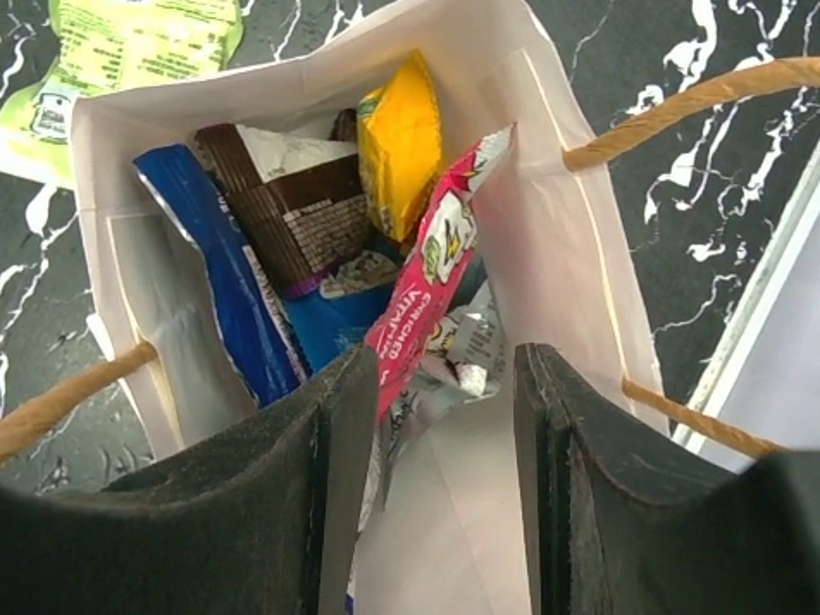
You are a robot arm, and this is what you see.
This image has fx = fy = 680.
<question>Operator check: the paper bag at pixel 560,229 left or right of TCP? Reply in plain English.</question>
<answer>Aligning the TCP with the paper bag requires a shift to the right.</answer>
<question>Is the packet at pixel 400,112 within a radius of 20cm around the gripper fingertips?</question>
<answer>Yes.</answer>
<question>How far past the fingertips, in the pointing direction, is the paper bag? Reply in plain English.</question>
<answer>Depth-wise, along the approach, the paper bag lies in front of the fingers by 4cm.</answer>
